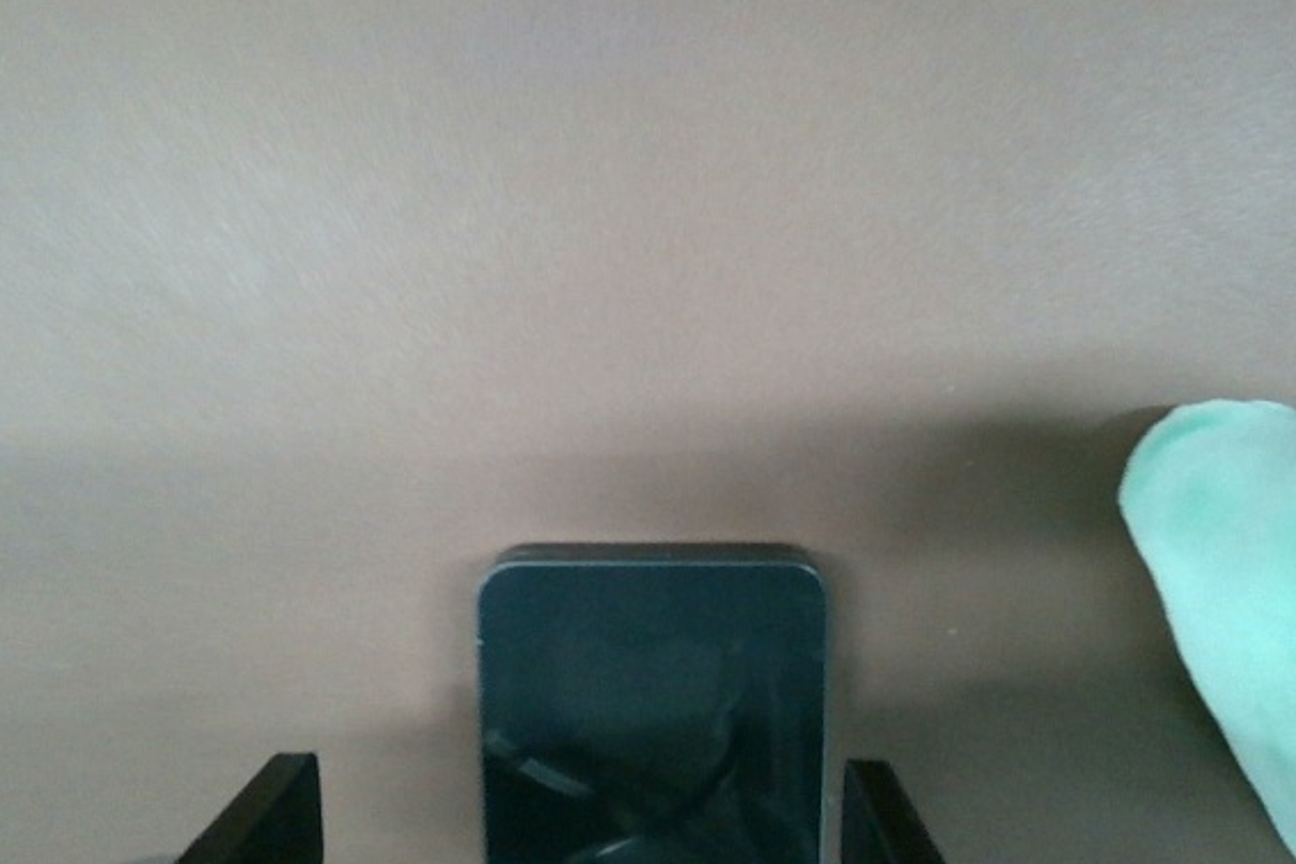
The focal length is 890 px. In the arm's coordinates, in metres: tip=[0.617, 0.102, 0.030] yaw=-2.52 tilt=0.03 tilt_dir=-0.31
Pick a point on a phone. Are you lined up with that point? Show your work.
Phone: at (650, 734)
Going straight down, the gripper lands at: (597, 729)
Offset right in the picture ≈ 0.011 m
Offset up in the picture ≈ -0.002 m
Picture right, in the arm's axes = (cos(yaw), sin(yaw)) = (cos(-2.52), sin(-2.52)) = (-0.813, -0.582)
Picture up, in the arm's axes = (-sin(yaw), cos(yaw)) = (0.582, -0.813)
Move = offset right × picture right + offset up × picture up = 0.011 × (-0.813, -0.582) + (-0.002) × (0.582, -0.813) = (-0.010, -0.005) m
Target = tip + move = (0.617, 0.102) + (-0.010, -0.005) = (0.607, 0.097) m
Length of the move = √((-0.010)² + (-0.005)²) = 0.011 m
Lined up (within 0.02 m)? 0.011 < 0.02, so yes
